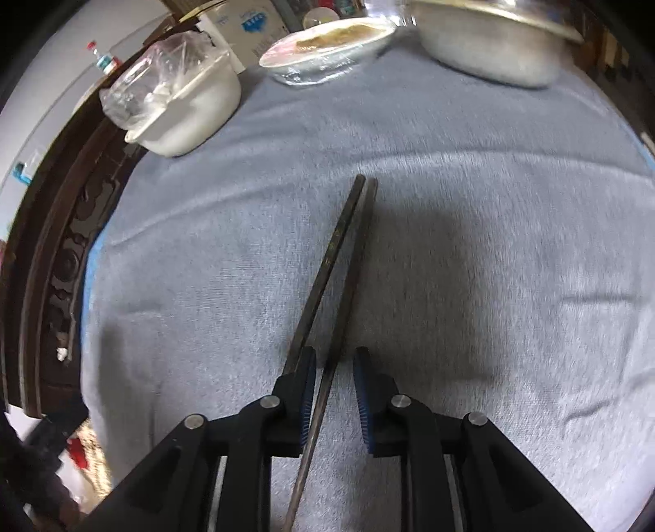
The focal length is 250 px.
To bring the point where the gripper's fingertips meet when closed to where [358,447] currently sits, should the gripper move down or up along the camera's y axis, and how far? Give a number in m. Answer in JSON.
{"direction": "down", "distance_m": 0.047}

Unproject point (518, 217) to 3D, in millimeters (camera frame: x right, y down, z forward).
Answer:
(113, -43, 117)

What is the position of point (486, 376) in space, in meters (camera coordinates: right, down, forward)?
(0.078, 0.044, 0.104)

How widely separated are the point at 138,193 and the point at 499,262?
443 mm

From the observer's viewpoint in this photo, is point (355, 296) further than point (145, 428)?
No

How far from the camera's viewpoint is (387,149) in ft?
0.519

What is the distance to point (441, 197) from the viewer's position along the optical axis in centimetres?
13.6

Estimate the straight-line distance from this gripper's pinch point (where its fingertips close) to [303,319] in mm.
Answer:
29

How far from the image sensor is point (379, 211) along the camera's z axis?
14.6cm

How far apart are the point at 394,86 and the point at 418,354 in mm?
237

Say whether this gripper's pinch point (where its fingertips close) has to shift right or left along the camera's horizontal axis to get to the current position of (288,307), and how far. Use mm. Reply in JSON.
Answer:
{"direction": "left", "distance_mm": 27}

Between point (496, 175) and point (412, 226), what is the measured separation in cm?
7.5

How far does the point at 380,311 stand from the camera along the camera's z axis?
0.427 feet

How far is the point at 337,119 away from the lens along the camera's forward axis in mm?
183

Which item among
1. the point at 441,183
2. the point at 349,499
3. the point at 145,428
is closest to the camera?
the point at 349,499

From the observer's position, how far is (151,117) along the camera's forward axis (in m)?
0.174

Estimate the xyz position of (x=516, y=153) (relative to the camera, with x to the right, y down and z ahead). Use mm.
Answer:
(134, -98, 126)

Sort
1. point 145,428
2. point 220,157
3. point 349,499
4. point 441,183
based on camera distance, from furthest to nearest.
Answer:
point 220,157, point 145,428, point 441,183, point 349,499

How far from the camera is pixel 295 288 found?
0.150 metres

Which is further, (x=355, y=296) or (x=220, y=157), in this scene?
(x=220, y=157)

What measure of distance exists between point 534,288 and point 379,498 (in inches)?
5.64

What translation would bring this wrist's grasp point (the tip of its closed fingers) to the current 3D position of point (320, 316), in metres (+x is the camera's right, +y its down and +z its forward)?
(-0.007, -0.021, 0.011)

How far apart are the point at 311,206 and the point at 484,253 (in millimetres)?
113

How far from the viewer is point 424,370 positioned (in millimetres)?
115

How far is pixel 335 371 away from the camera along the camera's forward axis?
129 mm

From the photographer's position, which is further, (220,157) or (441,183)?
(220,157)
